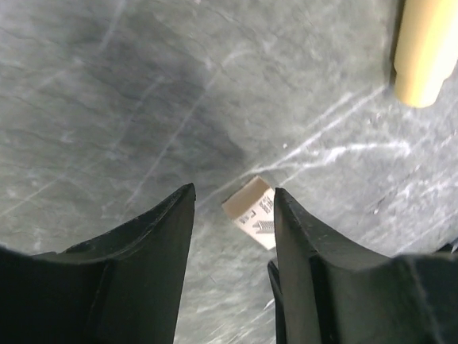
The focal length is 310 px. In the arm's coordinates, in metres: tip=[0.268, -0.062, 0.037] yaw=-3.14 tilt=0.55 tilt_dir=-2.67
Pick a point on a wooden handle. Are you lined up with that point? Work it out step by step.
Wooden handle: pixel (434, 34)
Going straight down, the gripper lands at: (210, 159)
Gap right in the picture ≈ 0.109 m
Gap up in the picture ≈ 0.061 m
Picture right, in the arm's axes = (cos(yaw), sin(yaw)) = (cos(-3.14), sin(-3.14)) = (-1.000, -0.002)
Picture up, in the arm's axes = (-sin(yaw), cos(yaw)) = (0.002, -1.000)
Move = gap right × picture right + gap up × picture up = 0.109 × (-1.000, -0.002) + 0.061 × (0.002, -1.000) = (-0.109, -0.061) m
Goal = tip + move = (0.268, -0.062) + (-0.109, -0.061) = (0.159, -0.123) m
Distance to move = √((-0.109)² + (-0.061)²) = 0.125 m
Lined up (within 0.02 m)? 0.125 ≥ 0.02, so no
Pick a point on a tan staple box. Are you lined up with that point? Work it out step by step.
Tan staple box: pixel (252, 215)
Going straight down, the gripper lands at: (210, 159)
Gap right in the picture ≈ 0.018 m
Gap up in the picture ≈ -0.041 m
Picture right, in the arm's axes = (cos(yaw), sin(yaw)) = (cos(-3.14), sin(-3.14)) = (-1.000, -0.002)
Picture up, in the arm's axes = (-sin(yaw), cos(yaw)) = (0.002, -1.000)
Move = gap right × picture right + gap up × picture up = 0.018 × (-1.000, -0.002) + (-0.041) × (0.002, -1.000) = (-0.018, 0.041) m
Goal = tip + move = (0.268, -0.062) + (-0.018, 0.041) = (0.250, -0.021) m
Distance to move = √((-0.018)² + 0.041²) = 0.045 m
Lined up (within 0.02 m)? 0.045 ≥ 0.02, so no
